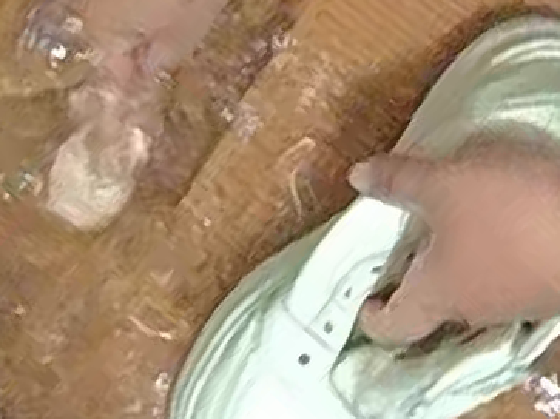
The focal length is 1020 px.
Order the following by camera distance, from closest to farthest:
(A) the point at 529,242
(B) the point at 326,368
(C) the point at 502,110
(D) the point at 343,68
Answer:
(A) the point at 529,242
(C) the point at 502,110
(B) the point at 326,368
(D) the point at 343,68

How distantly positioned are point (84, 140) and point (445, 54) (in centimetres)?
18.2

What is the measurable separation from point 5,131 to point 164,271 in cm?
9.8

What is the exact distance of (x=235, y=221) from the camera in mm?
485

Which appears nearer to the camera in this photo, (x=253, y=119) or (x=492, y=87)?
(x=492, y=87)

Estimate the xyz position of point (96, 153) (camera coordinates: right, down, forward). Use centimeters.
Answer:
(-9.1, -2.8, 51.4)

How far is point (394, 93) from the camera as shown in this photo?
474mm

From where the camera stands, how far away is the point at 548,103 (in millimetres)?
361

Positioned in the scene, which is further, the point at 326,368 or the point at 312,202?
the point at 312,202

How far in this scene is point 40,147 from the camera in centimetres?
49.0

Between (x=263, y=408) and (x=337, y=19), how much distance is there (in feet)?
0.596

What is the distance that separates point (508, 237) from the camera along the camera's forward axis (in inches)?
12.66

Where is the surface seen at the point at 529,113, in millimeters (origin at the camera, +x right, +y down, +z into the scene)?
(89, -34, 362)

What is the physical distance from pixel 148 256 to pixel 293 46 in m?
0.120

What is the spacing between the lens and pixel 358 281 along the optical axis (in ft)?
1.349

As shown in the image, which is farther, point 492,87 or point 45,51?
point 45,51

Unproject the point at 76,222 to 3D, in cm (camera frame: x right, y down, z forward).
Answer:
(-10.2, 0.7, 51.6)

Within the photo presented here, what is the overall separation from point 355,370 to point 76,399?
140mm

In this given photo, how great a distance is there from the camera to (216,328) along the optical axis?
442mm

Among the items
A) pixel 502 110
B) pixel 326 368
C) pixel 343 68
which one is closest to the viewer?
pixel 502 110

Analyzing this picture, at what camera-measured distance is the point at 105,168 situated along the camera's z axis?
517 mm

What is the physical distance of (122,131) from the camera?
516mm

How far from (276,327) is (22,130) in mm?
164
